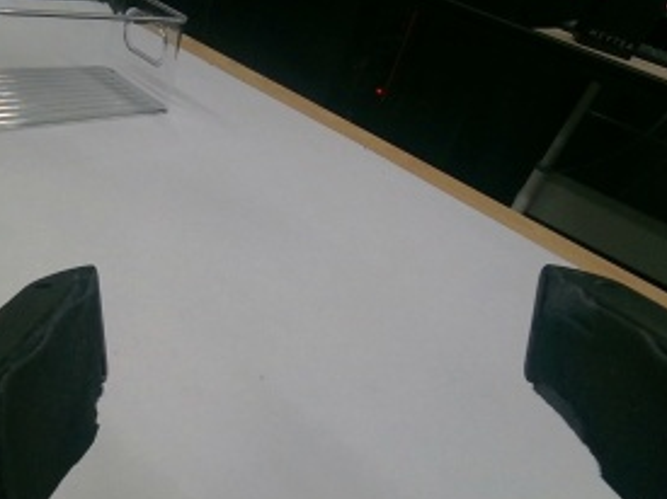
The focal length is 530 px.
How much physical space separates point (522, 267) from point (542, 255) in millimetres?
35

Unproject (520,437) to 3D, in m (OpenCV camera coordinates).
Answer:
(0.082, 0.084, 0.245)

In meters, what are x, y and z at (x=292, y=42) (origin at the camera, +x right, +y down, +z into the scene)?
(-0.149, -0.720, 1.837)

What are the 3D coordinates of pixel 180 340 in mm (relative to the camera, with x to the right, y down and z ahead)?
(-66, 39, 221)

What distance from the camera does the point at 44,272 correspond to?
22.4cm

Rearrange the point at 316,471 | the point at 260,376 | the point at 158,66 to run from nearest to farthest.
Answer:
the point at 316,471 → the point at 260,376 → the point at 158,66

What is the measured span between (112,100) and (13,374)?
14.97 inches

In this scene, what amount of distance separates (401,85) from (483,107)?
0.349 m

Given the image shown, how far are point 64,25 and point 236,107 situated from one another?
16.4 cm

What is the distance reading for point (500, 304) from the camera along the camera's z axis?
1.106ft

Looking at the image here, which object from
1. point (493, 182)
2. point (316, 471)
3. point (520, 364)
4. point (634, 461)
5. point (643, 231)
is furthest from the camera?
point (493, 182)

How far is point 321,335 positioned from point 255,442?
73mm

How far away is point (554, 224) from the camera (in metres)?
1.732

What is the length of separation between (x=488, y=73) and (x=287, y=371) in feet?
5.548

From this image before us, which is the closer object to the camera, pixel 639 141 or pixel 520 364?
pixel 520 364

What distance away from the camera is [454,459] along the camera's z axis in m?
0.221

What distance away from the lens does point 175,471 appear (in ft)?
0.565

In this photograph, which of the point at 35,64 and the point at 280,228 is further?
the point at 35,64

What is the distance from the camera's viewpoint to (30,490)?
65 millimetres

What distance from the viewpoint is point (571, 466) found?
0.791 ft

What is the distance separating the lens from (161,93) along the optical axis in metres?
0.417

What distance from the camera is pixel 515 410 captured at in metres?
0.259

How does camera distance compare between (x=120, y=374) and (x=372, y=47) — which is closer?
(x=120, y=374)
